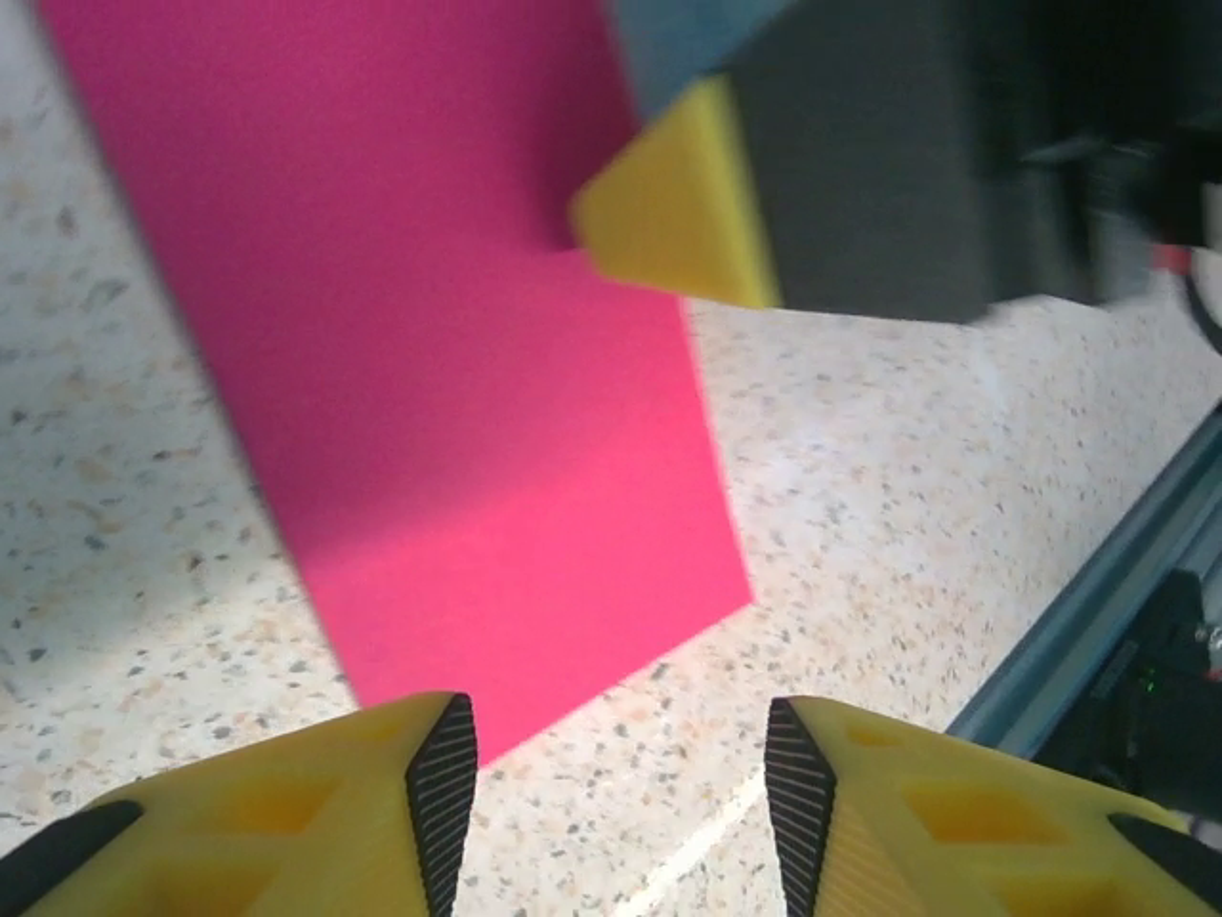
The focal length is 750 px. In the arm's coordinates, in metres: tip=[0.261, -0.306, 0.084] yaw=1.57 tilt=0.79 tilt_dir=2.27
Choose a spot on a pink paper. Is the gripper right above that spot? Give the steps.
Pink paper: pixel (468, 419)
Going straight down, the gripper lands at: (400, 624)
Offset right in the picture ~ 0.015 m
Offset up in the picture ~ 0.043 m
Picture right, in the arm's axes = (cos(yaw), sin(yaw)) = (cos(1.57), sin(1.57)) = (0.001, 1.000)
Picture up, in the arm's axes = (-sin(yaw), cos(yaw)) = (-1.000, 0.001)
Move = offset right * picture right + offset up * picture up = 0.015 * (0.001, 1.000) + 0.043 * (-1.000, 0.001) = (-0.043, 0.015) m
Target = tip + move = (0.261, -0.306) + (-0.043, 0.015) = (0.218, -0.291) m
Length of the move = sqrt((-0.043)**2 + 0.015**2) = 0.046 m
Lined up (within 0.02 m)? 0.046 >= 0.02, so no
